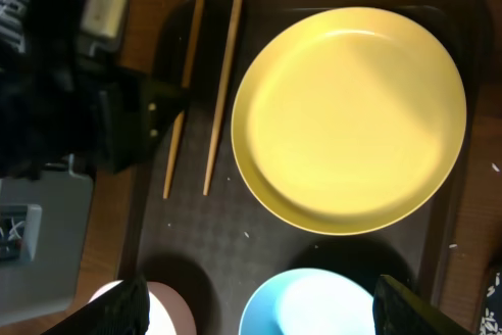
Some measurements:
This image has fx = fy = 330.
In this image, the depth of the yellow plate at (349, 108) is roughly 0.279 meters.
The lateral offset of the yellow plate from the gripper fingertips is 0.077 meters to the right.
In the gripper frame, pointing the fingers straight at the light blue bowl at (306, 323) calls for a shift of 0.041 meters to the right and 0.155 meters down.
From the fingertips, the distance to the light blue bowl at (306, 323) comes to 0.210 meters.
